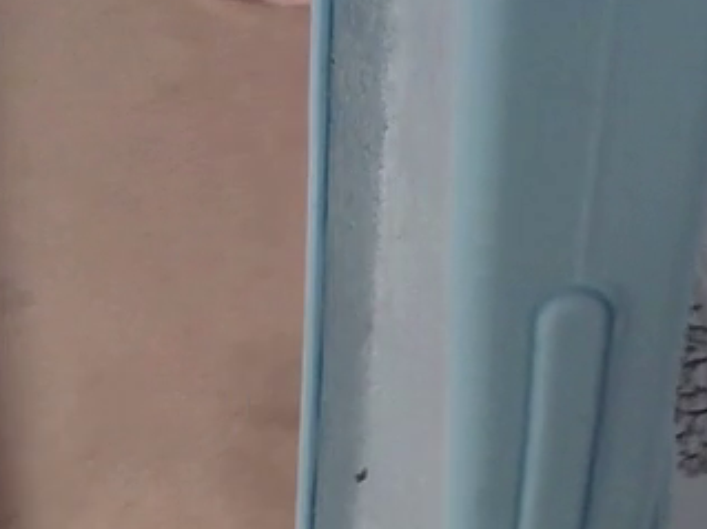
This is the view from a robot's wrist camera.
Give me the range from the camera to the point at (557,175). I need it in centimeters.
5.3
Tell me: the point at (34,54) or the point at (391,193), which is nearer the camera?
point at (391,193)
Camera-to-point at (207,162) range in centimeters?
16.1
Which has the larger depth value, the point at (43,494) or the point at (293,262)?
point at (43,494)
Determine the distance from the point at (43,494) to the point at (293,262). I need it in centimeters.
7.0
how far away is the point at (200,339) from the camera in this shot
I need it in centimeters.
16.5
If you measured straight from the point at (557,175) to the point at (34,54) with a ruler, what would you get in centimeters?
13.9
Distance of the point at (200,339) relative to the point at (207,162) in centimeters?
2.9
